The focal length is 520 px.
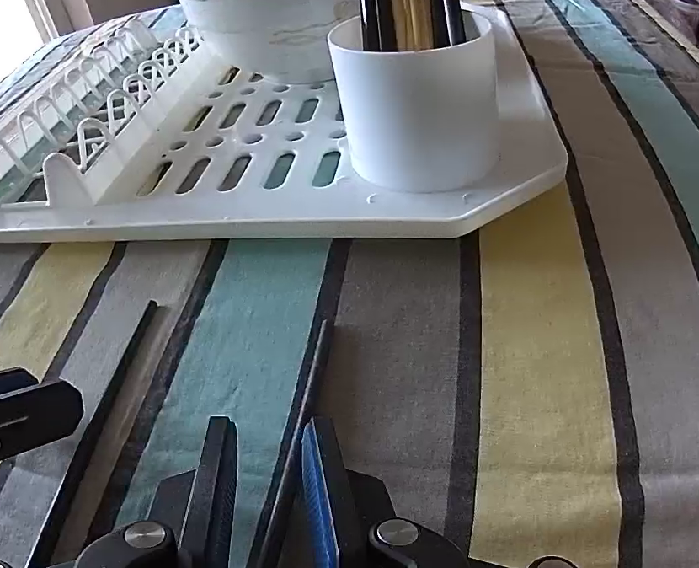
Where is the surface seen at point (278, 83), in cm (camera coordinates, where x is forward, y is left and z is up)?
(31.3, 4.2, 12.9)

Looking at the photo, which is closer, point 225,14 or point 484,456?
point 484,456

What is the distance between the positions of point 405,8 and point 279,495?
0.201 m

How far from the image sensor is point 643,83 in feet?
0.948

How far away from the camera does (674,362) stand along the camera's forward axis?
0.154 metres

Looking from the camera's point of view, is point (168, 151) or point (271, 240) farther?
point (168, 151)

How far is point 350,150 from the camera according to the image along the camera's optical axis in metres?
0.222

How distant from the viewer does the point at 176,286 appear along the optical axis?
0.201 m

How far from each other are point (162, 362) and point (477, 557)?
123 mm

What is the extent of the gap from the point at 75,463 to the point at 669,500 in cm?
18.9

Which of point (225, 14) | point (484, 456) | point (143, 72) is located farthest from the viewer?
point (143, 72)

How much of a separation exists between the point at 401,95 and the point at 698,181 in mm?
166

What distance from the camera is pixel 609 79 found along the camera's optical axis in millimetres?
295

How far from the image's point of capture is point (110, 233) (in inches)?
8.41

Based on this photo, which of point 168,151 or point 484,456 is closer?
point 484,456

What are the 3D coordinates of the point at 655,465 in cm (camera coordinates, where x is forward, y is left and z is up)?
(13.1, -9.6, -5.3)

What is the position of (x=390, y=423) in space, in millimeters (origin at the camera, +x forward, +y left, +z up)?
(153, -13, -42)

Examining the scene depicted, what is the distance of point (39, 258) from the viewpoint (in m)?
0.226

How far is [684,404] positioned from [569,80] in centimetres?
22.7

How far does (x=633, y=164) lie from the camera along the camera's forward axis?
23.1 cm

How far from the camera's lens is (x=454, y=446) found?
5.73 inches

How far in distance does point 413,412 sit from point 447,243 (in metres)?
0.075

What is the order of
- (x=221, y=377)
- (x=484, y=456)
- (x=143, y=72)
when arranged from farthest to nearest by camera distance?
1. (x=143, y=72)
2. (x=221, y=377)
3. (x=484, y=456)
